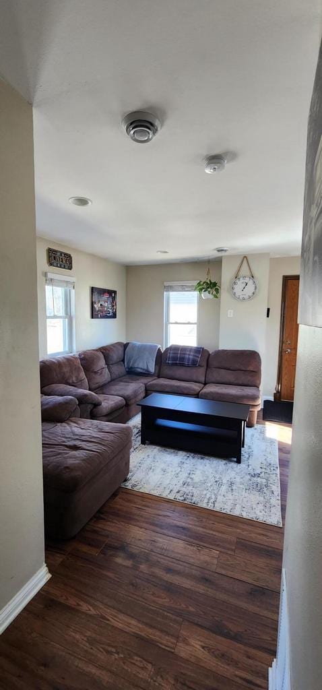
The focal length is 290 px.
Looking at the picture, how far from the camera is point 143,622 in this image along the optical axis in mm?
1347

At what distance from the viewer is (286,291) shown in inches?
180

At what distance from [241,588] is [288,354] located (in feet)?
12.3

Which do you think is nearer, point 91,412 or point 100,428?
point 100,428

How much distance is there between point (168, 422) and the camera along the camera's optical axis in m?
3.30

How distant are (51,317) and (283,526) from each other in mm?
3269

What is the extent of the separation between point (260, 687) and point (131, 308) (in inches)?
195

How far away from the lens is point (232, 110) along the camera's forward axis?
1.29 m

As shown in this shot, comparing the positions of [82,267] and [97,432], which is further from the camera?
[82,267]

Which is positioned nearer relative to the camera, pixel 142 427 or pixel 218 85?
pixel 218 85

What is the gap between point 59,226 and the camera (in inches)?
118

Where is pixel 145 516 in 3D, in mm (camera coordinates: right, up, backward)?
(-113, -1228, -2055)

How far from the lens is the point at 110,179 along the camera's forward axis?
1952 mm

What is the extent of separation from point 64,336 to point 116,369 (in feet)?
3.36

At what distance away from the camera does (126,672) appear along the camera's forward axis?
1.16 meters

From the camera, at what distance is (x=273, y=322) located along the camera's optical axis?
468cm

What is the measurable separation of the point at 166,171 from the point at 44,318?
237 centimetres

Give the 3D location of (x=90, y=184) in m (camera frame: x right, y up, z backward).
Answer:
(-0.50, 1.14, -2.04)

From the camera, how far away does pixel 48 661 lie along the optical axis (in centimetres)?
120

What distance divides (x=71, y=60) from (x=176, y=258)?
3.68m

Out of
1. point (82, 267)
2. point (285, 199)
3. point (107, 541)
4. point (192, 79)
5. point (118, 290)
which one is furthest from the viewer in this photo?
point (118, 290)

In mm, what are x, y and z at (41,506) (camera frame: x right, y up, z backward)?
(-637, -860, -1529)

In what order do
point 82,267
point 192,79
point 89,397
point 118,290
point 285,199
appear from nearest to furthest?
point 192,79
point 285,199
point 89,397
point 82,267
point 118,290
